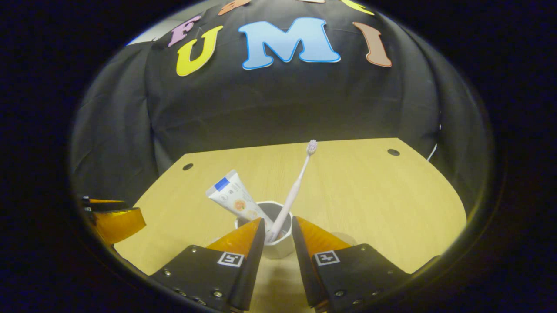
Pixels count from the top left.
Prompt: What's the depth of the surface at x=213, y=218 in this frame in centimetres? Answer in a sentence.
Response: Its depth is about 26.4cm.

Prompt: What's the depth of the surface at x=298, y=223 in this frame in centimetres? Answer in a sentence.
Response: Its depth is about 13.0cm.

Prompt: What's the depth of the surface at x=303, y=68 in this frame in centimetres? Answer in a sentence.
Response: Its depth is about 34.6cm.

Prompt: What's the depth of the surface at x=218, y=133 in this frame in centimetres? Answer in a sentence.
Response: Its depth is about 53.7cm.

